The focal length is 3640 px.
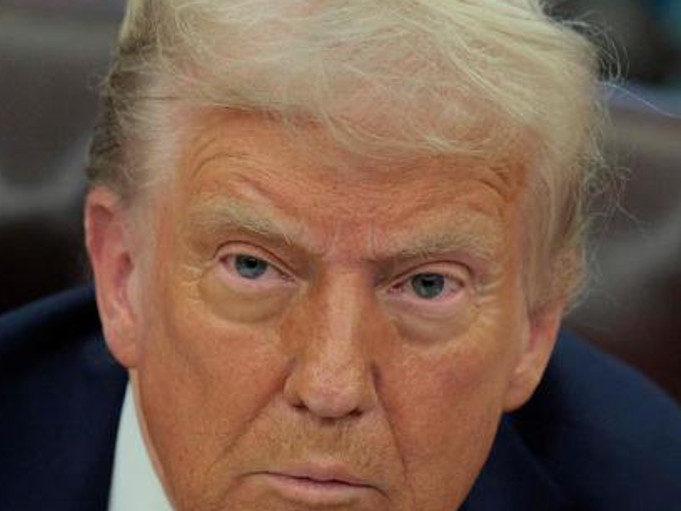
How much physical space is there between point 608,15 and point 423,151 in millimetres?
4226

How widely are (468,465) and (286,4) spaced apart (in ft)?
1.34

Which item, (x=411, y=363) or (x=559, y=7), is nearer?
(x=411, y=363)

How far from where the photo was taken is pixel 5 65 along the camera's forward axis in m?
3.69

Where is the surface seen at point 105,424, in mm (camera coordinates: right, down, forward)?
(-204, 147, 3157)

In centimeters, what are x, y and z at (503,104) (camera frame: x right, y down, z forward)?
(12, -11, 262)

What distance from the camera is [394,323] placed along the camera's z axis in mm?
2649

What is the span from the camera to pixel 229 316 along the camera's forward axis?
8.71 feet

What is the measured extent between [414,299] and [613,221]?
1.04m

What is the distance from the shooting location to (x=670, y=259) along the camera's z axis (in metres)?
3.71

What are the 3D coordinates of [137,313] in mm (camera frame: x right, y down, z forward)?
(-159, 45, 2846)

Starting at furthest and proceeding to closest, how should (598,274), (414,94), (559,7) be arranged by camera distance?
(559,7) > (598,274) > (414,94)

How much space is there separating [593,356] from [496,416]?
0.63 m

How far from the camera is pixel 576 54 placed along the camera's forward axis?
2.73 meters

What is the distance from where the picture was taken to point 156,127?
107 inches

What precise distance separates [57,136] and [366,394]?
1123 mm

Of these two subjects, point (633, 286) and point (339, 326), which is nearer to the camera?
point (339, 326)

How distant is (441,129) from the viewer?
2576 mm

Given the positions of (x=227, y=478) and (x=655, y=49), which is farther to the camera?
(x=655, y=49)

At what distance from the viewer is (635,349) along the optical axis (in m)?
3.72

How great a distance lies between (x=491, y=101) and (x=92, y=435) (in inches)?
27.0

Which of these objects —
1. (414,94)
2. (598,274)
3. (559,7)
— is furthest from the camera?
(559,7)

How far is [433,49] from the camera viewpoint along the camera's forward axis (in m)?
2.57
